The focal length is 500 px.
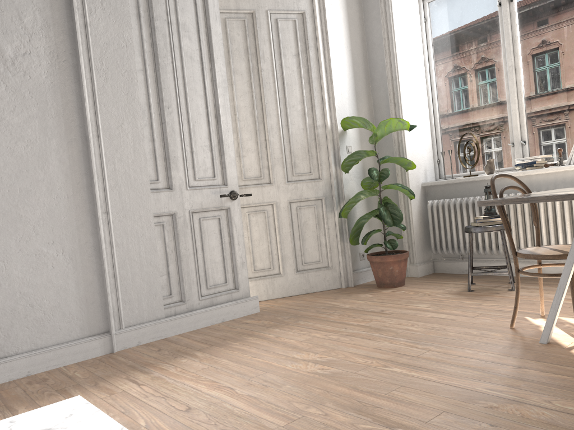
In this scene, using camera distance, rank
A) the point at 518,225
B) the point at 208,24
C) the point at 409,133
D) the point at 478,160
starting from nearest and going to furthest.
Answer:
the point at 208,24 < the point at 518,225 < the point at 478,160 < the point at 409,133

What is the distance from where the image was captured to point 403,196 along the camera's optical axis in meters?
5.02

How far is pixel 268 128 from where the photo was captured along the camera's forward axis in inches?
181

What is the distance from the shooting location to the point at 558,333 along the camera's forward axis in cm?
275

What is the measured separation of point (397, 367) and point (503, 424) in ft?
2.41

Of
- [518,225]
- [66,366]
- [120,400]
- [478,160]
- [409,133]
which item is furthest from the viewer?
[409,133]

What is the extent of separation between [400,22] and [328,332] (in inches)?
132

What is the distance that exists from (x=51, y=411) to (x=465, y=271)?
169 inches

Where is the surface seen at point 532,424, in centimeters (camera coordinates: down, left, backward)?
(73, -87, -176)

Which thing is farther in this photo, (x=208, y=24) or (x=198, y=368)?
(x=208, y=24)

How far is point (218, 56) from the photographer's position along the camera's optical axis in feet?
13.3

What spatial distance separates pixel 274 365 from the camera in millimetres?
2718

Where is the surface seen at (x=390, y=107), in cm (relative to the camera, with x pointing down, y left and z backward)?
(-113, -105, -500)

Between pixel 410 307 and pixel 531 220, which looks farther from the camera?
pixel 531 220

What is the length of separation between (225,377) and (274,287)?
6.71ft

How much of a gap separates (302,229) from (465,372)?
2578 millimetres

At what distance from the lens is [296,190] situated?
469 cm

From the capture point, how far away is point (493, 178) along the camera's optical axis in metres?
3.01

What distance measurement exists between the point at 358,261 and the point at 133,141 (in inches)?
99.0

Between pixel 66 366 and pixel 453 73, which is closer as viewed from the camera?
pixel 66 366

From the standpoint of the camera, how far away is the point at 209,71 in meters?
4.00

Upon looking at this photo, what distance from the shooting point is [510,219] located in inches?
174

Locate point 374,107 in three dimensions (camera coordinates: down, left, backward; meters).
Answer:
(-1.17, -0.91, -5.21)
